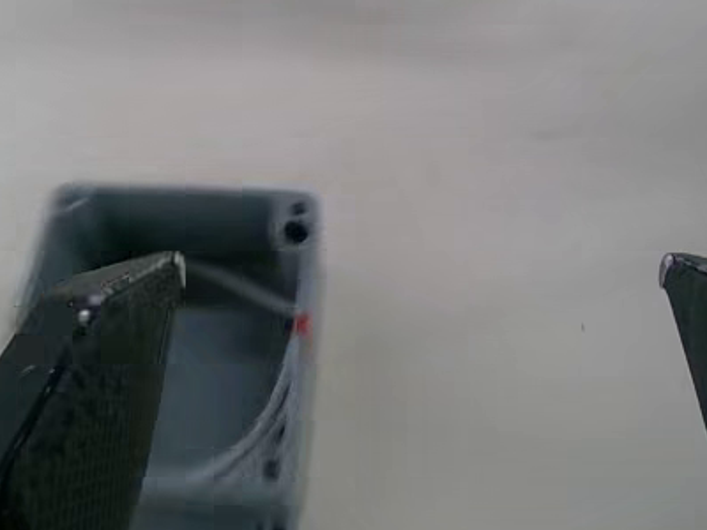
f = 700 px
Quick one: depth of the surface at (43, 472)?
The camera is 6.2 centimeters from the surface at (43, 472).
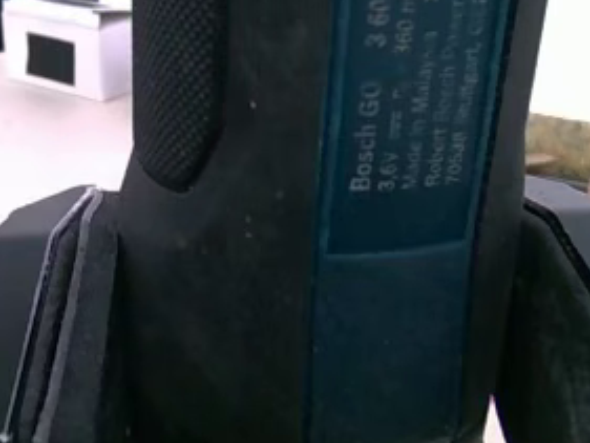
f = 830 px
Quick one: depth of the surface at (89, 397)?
The camera is 6.0 centimeters from the surface at (89, 397).
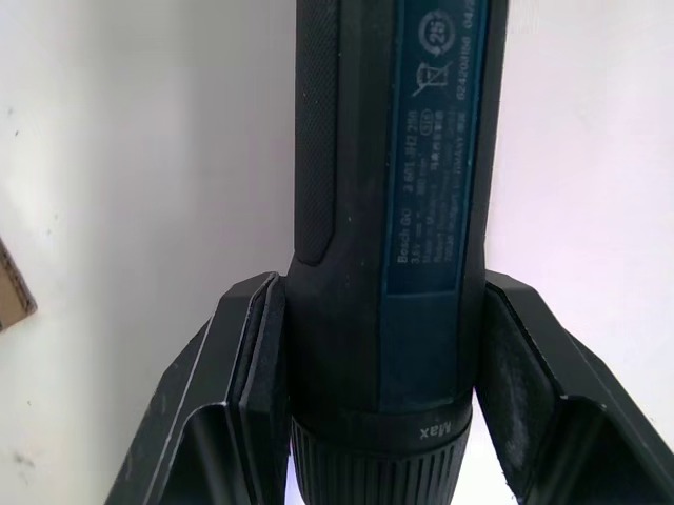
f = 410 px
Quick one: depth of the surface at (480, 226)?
The camera is 6.9 centimeters from the surface at (480, 226).
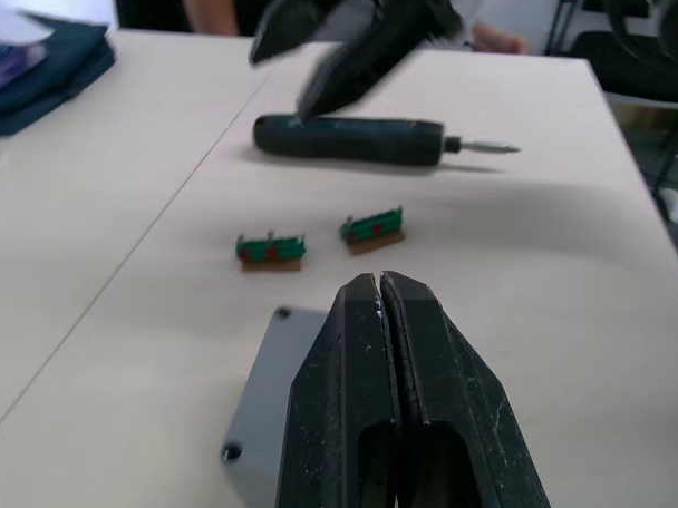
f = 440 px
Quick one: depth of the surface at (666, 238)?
The camera is 33.3 centimeters from the surface at (666, 238).
